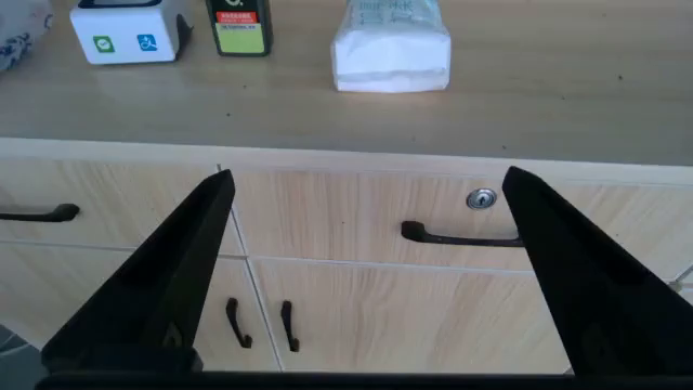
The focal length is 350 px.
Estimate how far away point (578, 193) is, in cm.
30.1
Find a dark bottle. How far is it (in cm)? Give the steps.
Location: (242, 16)
Edges: (212, 28), (271, 28)
Size in pixels = 271 - 212 = 59 px
True size ≈ 6.4 cm
Distance = focal length · true size / size in pixels = 350 · 6.4 / 59 = 38.0 cm
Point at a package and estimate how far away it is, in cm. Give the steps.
Location: (391, 44)
Edges: (332, 46), (450, 46)
Size in pixels = 450 - 332 = 118 px
True size ≈ 10.8 cm
Distance = focal length · true size / size in pixels = 350 · 10.8 / 118 = 32.0 cm
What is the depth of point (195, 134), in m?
0.31
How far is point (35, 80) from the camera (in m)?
0.37
